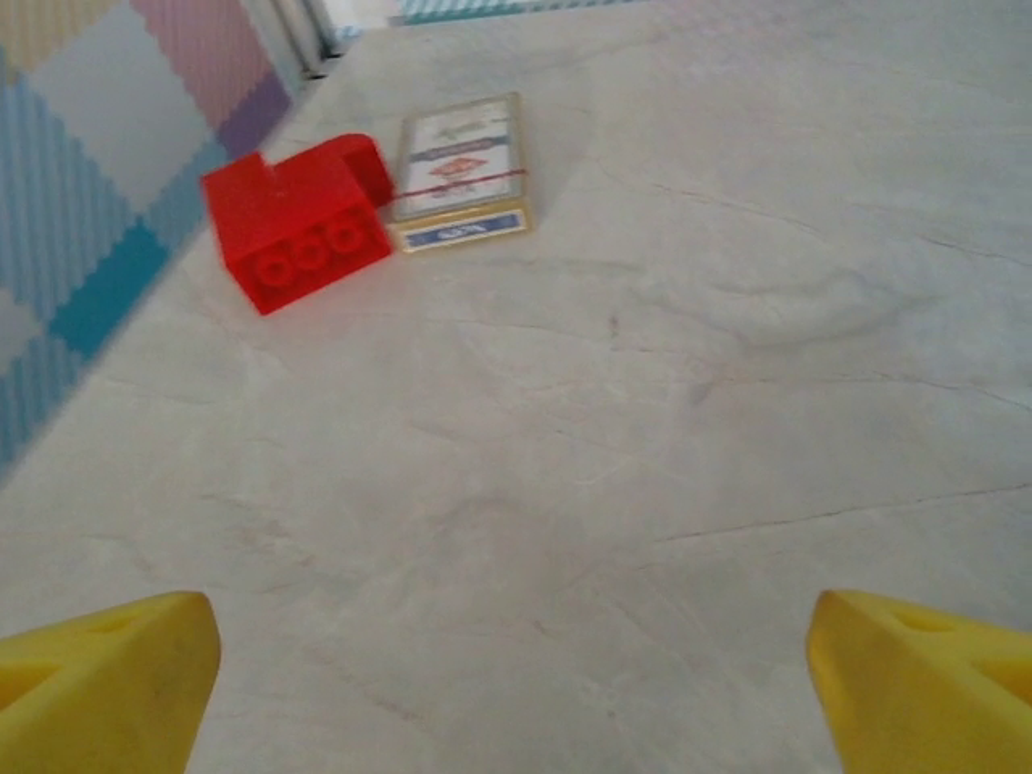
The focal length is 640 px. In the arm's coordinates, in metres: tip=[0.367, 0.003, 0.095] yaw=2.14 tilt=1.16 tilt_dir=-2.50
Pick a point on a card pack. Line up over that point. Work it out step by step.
Card pack: at (460, 171)
Where the gripper would land: (569, 739)
Gap right in the picture ≈ -0.029 m
Gap up in the picture ≈ 0.216 m
Picture right, in the arm's axes = (cos(yaw), sin(yaw)) = (cos(2.14), sin(2.14)) = (-0.539, 0.842)
Picture up, in the arm's axes = (-sin(yaw), cos(yaw)) = (-0.842, -0.539)
Move = gap right × picture right + gap up × picture up = -0.029 × (-0.539, 0.842) + 0.216 × (-0.842, -0.539) = (-0.166, -0.141) m
Target = tip + move = (0.367, 0.003) + (-0.166, -0.141) = (0.201, -0.138) m
Length of the move = √((-0.166)² + (-0.141)²) = 0.218 m
Already lined up (within 0.02 m)? 0.218 ≥ 0.02, so no
